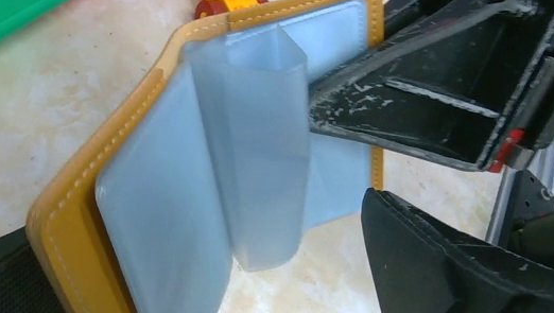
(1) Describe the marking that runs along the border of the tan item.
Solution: A line of light-coloured stitching runs along its border.
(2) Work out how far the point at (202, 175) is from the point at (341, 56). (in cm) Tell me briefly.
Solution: Around 6.6 centimetres, point to point.
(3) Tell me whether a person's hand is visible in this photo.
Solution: No, there is no person's hand in view.
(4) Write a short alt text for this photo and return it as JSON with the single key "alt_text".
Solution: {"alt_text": "A black robot gripper beside an open tan item with stitched edges and pale blue, translucent inner panels, on a light mottled surface."}
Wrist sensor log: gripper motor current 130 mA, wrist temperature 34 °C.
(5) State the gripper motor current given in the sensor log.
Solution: The gripper motor current is 130 mA.
